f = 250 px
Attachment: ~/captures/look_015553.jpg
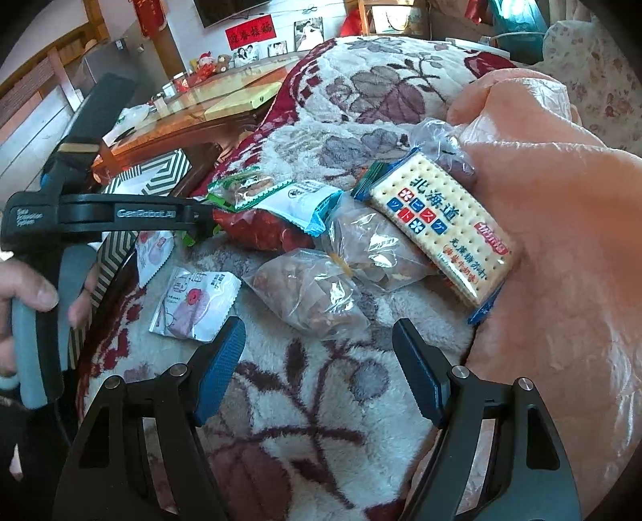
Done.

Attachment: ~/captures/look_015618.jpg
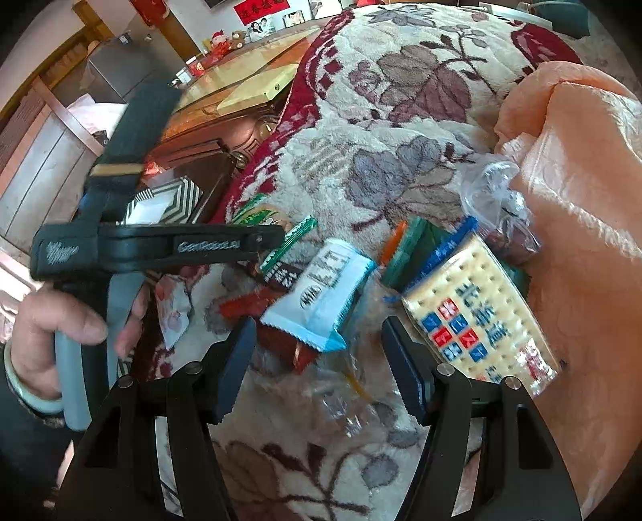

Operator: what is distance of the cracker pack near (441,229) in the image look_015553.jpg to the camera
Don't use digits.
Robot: Fourteen centimetres.
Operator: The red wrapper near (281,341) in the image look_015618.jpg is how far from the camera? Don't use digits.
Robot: Fourteen centimetres.
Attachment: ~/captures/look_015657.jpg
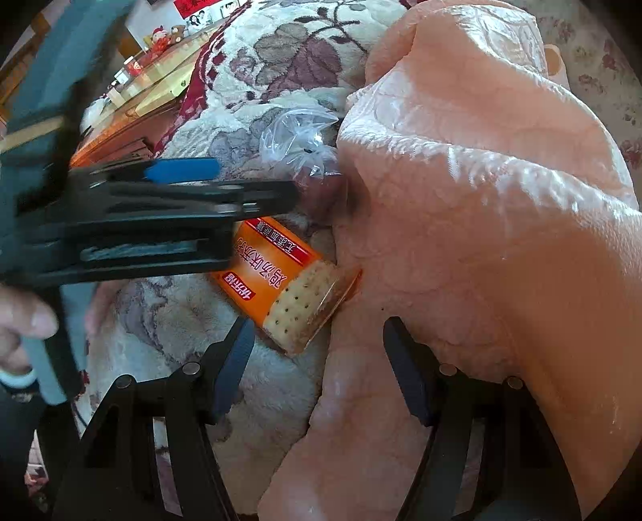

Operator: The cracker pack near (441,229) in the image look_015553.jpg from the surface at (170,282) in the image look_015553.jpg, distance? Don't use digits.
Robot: Twenty-two centimetres.
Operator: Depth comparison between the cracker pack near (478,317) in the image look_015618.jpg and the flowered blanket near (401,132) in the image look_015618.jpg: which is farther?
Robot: The flowered blanket.
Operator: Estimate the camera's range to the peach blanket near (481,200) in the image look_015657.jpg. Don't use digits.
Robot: Five centimetres.
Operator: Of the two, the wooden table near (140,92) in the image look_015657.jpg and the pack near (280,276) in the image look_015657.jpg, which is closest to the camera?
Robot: The pack.
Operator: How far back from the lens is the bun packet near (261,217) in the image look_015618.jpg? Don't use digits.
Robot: Twenty-one centimetres.
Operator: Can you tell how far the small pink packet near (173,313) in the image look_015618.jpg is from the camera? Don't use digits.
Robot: Twenty-one centimetres.
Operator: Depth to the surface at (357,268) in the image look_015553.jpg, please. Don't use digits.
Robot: Fifteen centimetres.
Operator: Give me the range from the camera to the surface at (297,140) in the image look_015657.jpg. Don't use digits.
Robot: Fourteen centimetres.
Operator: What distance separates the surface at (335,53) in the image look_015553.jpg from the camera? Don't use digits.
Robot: Thirty-seven centimetres.
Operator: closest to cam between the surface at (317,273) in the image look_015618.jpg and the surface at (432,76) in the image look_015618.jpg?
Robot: The surface at (317,273) in the image look_015618.jpg.
